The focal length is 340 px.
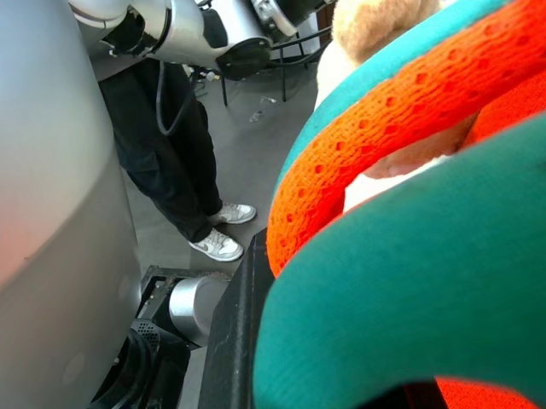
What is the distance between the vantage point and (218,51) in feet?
1.111

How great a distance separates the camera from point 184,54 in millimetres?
324

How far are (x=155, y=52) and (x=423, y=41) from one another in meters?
0.305

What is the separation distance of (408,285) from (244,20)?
0.348m

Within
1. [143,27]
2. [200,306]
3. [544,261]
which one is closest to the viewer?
[544,261]

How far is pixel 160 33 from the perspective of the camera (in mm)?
296

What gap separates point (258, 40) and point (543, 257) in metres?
0.350

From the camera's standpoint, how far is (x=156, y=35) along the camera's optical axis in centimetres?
29.5

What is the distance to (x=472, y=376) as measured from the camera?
0.181 ft

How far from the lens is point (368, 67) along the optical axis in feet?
0.200

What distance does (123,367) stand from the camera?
316 mm

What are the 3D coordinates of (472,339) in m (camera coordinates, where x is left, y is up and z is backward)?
(-0.032, -0.022, -0.053)

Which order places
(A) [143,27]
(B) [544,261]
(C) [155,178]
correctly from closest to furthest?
(B) [544,261], (A) [143,27], (C) [155,178]

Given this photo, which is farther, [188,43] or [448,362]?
[188,43]

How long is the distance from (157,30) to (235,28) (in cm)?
8.1

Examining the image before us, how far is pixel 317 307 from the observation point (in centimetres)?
5.4

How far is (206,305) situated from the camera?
1.413 feet

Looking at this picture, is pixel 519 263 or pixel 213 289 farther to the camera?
pixel 213 289

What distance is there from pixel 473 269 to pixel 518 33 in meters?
0.038

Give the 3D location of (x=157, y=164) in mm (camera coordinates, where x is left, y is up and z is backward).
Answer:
(296, 109, -891)

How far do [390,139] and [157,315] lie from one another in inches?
15.72

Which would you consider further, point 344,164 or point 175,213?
point 175,213

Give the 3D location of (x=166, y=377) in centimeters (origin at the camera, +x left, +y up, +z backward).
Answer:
(11.0, -18.6, -35.8)
